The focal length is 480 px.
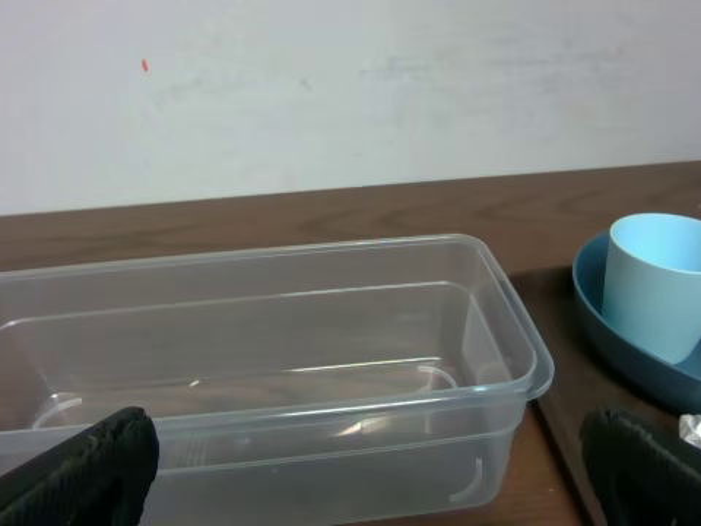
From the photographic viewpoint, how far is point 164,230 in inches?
21.65

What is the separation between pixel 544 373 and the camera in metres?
0.20

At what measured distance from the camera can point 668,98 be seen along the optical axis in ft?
1.86

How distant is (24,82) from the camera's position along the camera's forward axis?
52.9 cm

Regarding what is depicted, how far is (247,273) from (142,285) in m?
0.07

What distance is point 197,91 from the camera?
542mm

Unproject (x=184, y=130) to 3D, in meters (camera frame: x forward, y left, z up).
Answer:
(0.564, 0.195, 0.156)

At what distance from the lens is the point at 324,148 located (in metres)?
0.58

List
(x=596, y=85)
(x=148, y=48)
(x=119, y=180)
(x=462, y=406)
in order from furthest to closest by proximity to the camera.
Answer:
(x=119, y=180) > (x=596, y=85) > (x=148, y=48) > (x=462, y=406)

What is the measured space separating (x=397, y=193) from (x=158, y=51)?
311mm

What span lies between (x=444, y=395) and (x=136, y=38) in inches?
20.05

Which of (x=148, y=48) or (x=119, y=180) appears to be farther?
(x=119, y=180)

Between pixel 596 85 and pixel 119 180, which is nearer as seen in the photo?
pixel 596 85

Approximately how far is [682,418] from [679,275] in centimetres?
7.9

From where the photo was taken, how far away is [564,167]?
0.61 m

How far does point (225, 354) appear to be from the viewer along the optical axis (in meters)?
0.33

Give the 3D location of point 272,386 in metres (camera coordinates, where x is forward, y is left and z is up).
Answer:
(0.330, 0.054, -0.086)
